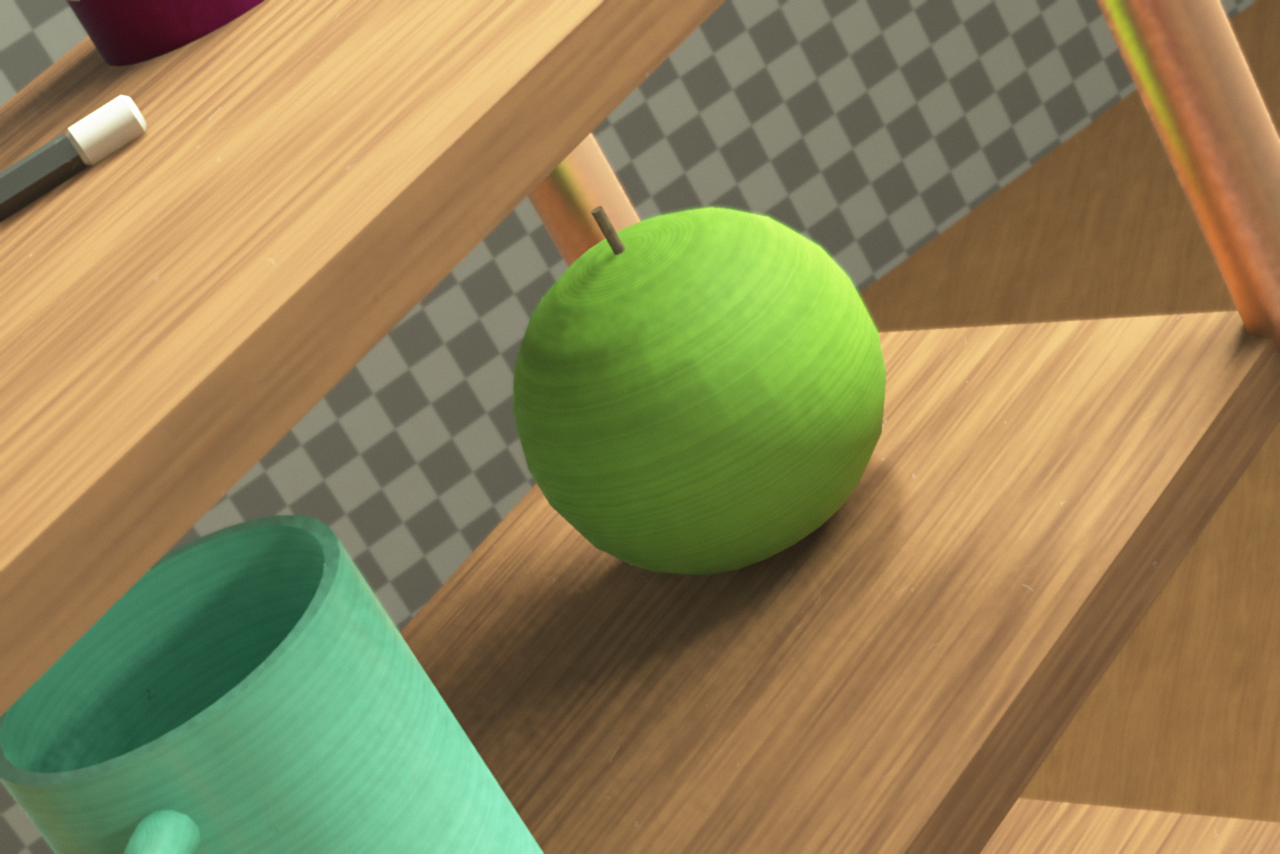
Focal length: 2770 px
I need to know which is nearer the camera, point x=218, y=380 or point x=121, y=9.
point x=218, y=380
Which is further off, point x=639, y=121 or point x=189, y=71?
point x=639, y=121
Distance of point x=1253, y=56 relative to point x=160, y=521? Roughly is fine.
approx. 384 centimeters
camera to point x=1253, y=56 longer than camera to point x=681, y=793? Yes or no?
yes
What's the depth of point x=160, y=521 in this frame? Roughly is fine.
approx. 36 centimeters
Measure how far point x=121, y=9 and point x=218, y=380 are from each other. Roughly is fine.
approx. 17 centimeters
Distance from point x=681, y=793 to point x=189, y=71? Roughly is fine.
approx. 16 centimeters
